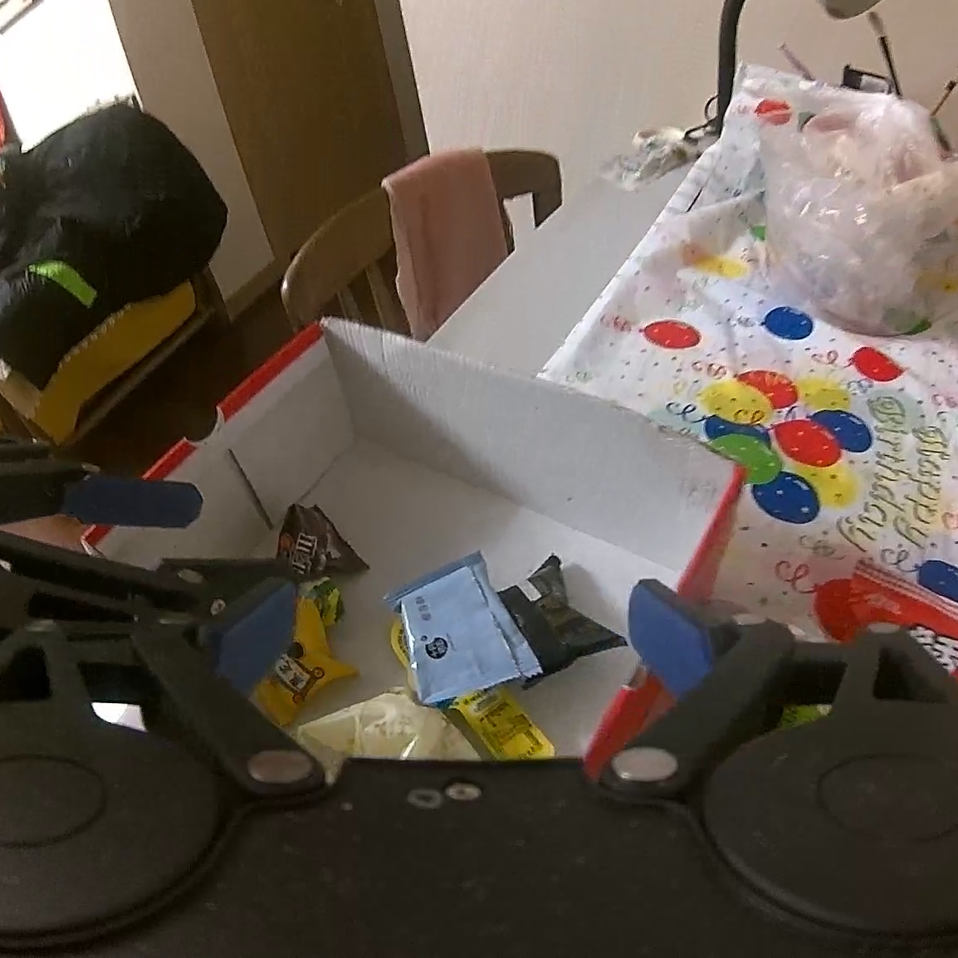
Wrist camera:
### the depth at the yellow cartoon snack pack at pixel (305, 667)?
Around 30.5 cm.

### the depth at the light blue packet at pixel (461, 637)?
Around 29.0 cm.

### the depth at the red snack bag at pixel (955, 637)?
Around 22.6 cm.

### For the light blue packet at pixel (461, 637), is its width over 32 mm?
yes

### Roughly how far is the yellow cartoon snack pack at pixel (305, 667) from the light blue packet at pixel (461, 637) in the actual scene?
Roughly 8.8 cm.

